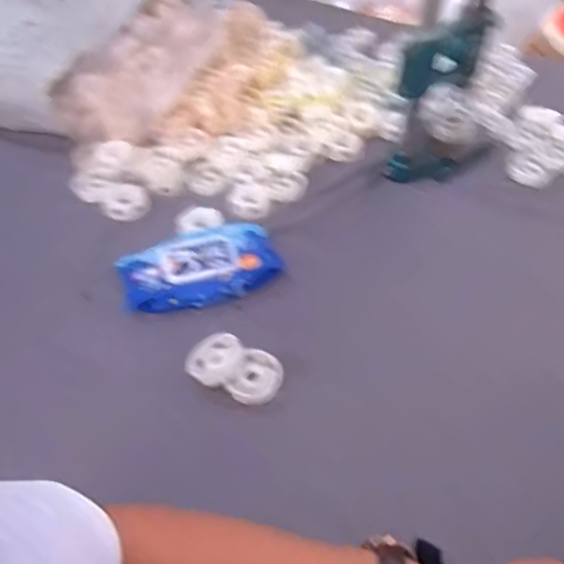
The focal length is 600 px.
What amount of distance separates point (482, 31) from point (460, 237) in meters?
0.293

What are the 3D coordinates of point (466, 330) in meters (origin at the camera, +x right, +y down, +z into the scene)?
(0.254, 0.067, 0.820)

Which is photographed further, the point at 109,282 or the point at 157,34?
the point at 157,34

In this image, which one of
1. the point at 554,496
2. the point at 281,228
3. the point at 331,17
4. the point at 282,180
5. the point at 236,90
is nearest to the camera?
the point at 554,496

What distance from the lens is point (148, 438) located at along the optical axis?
72.8cm

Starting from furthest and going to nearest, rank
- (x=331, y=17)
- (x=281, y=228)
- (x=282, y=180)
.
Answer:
(x=331, y=17) → (x=282, y=180) → (x=281, y=228)

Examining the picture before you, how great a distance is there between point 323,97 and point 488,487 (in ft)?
2.199

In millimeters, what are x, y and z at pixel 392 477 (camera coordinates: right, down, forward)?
(143, 252, 767)

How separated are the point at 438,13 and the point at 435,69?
0.077 metres

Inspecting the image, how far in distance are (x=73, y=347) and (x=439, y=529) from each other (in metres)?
0.506

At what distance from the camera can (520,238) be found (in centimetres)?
88.2

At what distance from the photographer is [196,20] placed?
1.050m

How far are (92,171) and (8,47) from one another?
0.984 feet

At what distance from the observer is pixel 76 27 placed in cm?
99.4

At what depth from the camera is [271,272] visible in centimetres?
79.0

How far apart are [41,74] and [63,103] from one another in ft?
0.354

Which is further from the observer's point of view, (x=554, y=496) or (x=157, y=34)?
(x=157, y=34)

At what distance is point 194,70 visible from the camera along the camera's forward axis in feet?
3.313

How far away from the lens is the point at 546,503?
708mm

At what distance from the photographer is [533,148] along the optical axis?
972 millimetres

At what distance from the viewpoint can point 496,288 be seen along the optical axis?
0.845 m

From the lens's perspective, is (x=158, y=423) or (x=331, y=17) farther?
(x=331, y=17)

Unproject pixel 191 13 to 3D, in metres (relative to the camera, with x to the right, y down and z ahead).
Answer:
(-0.158, -0.470, 1.042)
